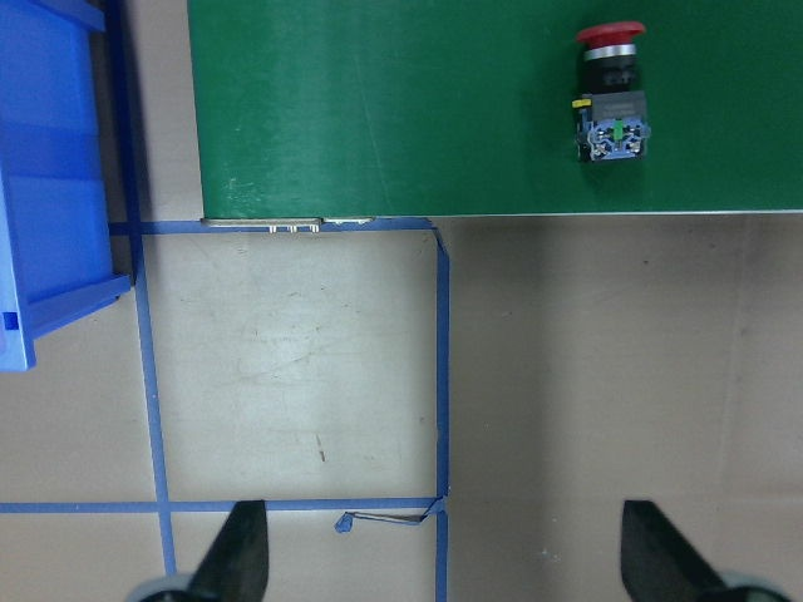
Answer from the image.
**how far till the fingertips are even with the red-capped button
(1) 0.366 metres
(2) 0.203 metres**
2

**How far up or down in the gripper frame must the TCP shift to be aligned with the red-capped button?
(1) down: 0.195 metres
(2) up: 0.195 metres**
2

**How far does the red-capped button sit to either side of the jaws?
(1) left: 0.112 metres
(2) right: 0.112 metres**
2

